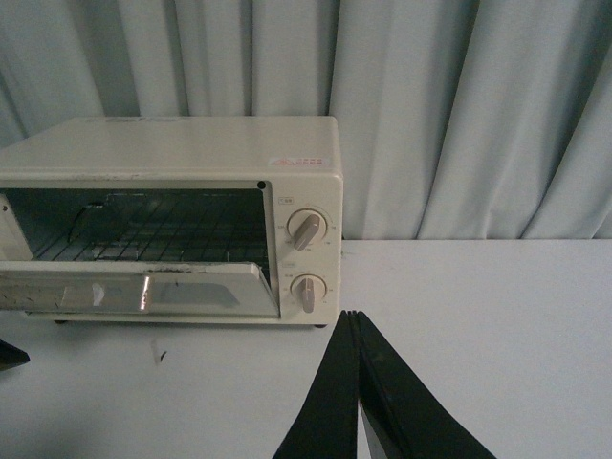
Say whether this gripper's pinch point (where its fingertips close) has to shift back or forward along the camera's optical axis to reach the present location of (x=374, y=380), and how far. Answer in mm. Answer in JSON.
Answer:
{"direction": "back", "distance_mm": 27}

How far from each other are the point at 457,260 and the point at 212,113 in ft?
1.347

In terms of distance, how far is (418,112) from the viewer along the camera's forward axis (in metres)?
0.504

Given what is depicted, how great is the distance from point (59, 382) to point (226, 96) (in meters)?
0.377

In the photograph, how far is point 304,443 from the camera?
60mm

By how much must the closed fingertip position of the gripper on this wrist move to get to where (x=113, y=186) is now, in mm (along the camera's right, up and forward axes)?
(-180, 65, 238)

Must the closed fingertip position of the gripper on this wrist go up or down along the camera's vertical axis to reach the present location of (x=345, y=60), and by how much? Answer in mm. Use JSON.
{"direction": "up", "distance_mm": 230}

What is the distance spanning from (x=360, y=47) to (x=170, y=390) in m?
0.433

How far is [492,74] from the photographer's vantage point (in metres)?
0.457

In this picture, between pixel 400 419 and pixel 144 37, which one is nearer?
pixel 400 419

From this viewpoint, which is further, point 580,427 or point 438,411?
point 580,427

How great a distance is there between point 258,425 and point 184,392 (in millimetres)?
86

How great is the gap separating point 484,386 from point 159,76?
52.2 centimetres

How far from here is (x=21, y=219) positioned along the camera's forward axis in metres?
0.366

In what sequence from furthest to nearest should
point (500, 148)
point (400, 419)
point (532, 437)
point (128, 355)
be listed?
point (500, 148)
point (128, 355)
point (532, 437)
point (400, 419)

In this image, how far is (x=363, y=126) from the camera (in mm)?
503

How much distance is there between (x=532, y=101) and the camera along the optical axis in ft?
1.585

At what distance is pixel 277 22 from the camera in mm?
439

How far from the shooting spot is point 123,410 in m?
0.366

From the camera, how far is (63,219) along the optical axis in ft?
1.415

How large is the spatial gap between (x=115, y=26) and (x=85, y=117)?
12.5 centimetres

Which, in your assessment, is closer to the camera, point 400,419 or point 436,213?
point 400,419

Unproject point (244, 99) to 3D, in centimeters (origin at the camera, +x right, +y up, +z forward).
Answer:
(-8.1, 17.5, 49.4)

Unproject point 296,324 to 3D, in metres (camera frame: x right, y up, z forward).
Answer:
(-0.011, -0.100, 0.422)

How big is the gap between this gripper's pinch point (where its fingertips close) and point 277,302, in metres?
0.316

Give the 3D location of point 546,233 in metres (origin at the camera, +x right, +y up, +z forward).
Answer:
(0.391, 0.001, 0.615)

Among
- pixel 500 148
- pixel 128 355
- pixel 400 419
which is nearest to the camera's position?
pixel 400 419
